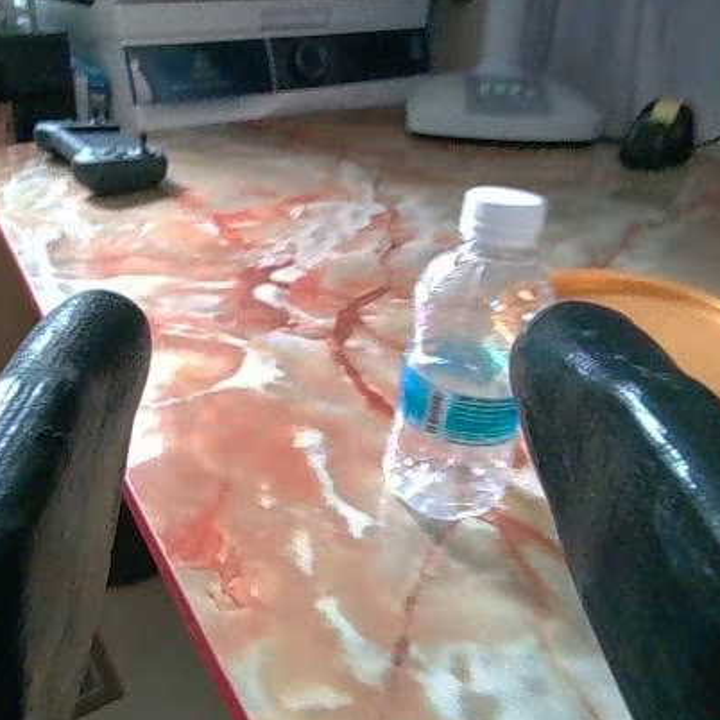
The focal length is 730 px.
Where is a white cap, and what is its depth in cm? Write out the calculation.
Location: (500, 215)
Edges: (463, 209), (541, 223)
Size in the image = √((541 − 463)² + (223 − 209)²) = 79 px
Physical size ≈ 2.7 cm
Depth = focal length × physical size ÷ size in the image = 730 × 2.7 ÷ 79 = 24.9 cm
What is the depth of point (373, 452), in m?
0.329
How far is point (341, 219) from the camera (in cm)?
61.4
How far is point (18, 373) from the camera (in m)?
0.079
